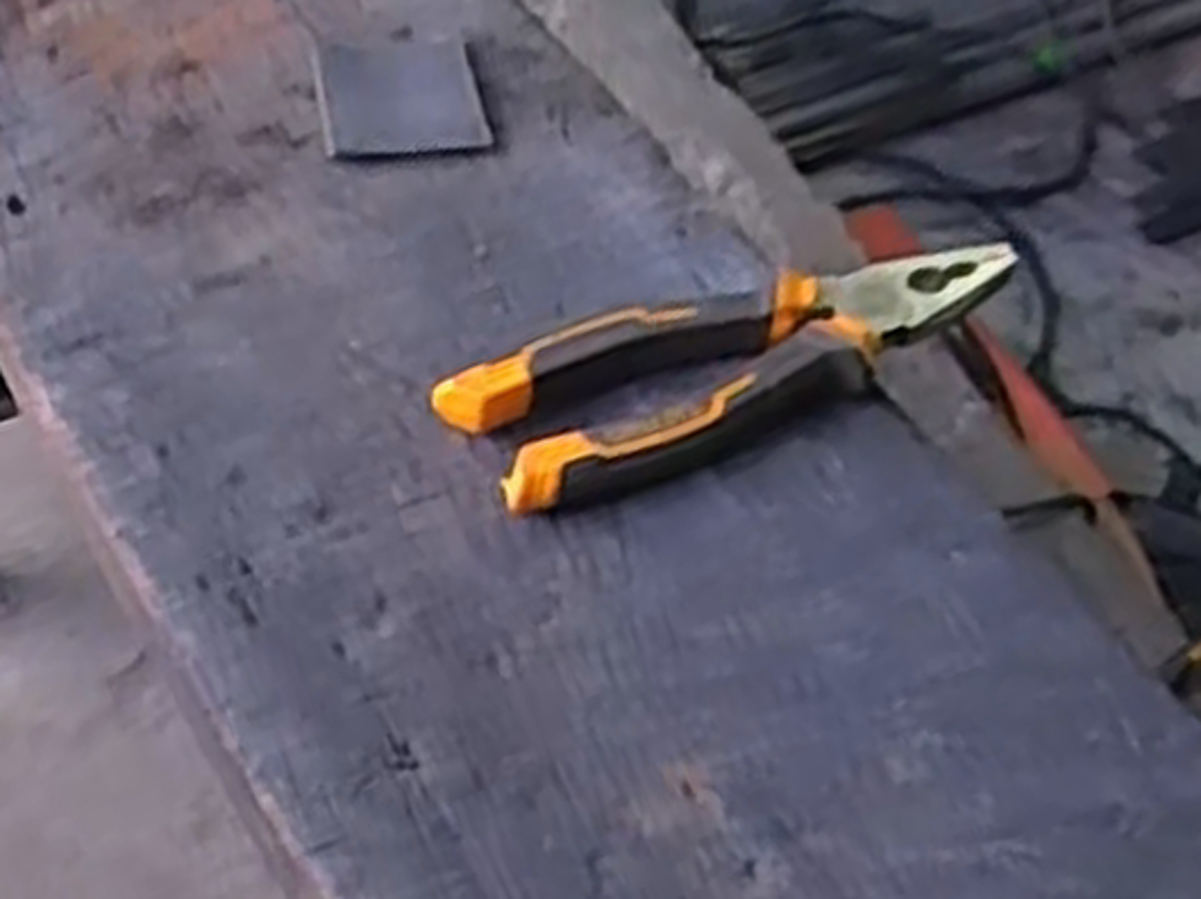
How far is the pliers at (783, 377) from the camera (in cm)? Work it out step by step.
Edges: (455, 430), (1009, 246)
Physical size across the line of sight ≈ 18.7 cm
Size in the image = √((1009 − 455)² + (430 − 246)²) = 584 px
Focal length ≈ 1720 px
Distance = focal length × physical size / size in the image = 1720 × 18.7 / 584 = 55.1 cm
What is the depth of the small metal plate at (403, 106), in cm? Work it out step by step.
Edges: (317, 99), (482, 99)
Physical size across the line of sight ≈ 6.1 cm
Size in the image = 482 − 317 = 165 px
Distance = focal length × physical size / size in the image = 1720 × 6.1 / 165 = 63.6 cm
